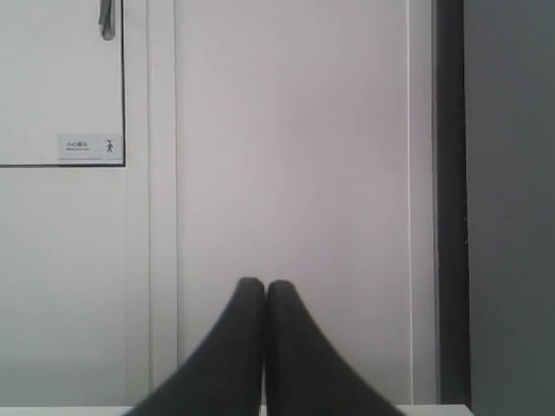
What depth would a depth sensor at the camera report for the door handle at pixel [107, 9]? I need it in cm. No need to be exact.
The door handle at pixel [107, 9] appears at a camera distance of 101 cm.

I want to know how far point [372, 204] is from the camera. I need it in cm. No need to be exact.
The range from the camera to point [372, 204] is 105 cm.

Point [235, 24] from point [405, 81], distance? I need it in cm. No need to be exact.
Taking depth into account, point [235, 24] and point [405, 81] are 38 cm apart.

Need to know the nearer one: point [553, 127] or point [235, 24].
Of point [553, 127] and point [235, 24], the lower depth value goes to point [553, 127].

Need depth of point [385, 350] from the camera. I need it in cm. No need to be exact.
From where the picture was taken, point [385, 350] is about 106 cm away.

I want to know how far point [426, 168] is from the camera. I need it in cm. No need to be exact.
The scene depth at point [426, 168] is 103 cm.

